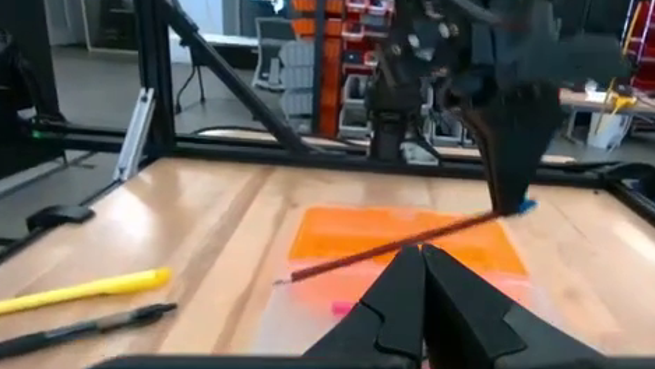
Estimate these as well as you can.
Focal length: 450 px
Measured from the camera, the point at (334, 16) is 247 centimeters away.
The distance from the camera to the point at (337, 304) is 39 centimeters.
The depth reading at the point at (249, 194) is 61 centimeters.
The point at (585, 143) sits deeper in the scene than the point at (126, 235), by 291 centimeters.
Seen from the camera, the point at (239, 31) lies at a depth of 485 centimeters.
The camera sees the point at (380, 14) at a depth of 235 centimeters.
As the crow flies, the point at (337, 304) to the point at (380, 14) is 221 centimeters.
